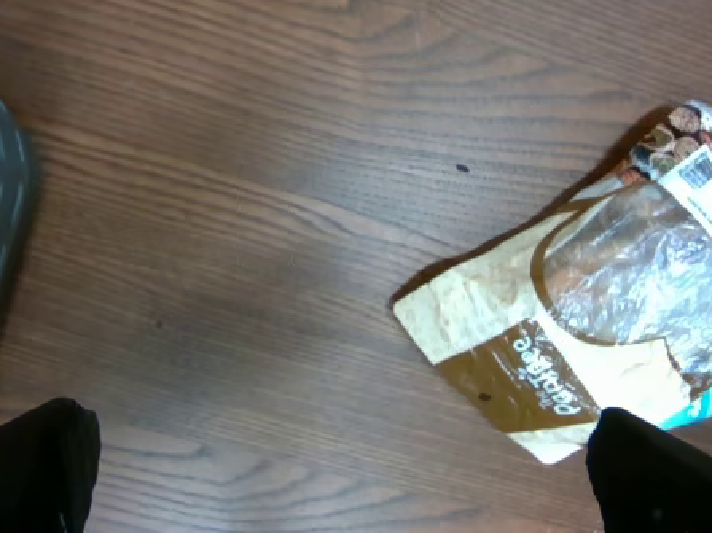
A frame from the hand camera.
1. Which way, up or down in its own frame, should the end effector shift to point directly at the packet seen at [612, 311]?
Down
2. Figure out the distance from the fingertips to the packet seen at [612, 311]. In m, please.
0.237 m
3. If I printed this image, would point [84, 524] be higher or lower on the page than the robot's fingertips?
Lower
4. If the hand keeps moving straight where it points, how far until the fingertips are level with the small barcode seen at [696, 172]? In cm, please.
20.6 cm
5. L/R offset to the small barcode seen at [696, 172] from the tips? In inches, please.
Right: 7.9 in
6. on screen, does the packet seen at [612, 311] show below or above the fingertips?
Above
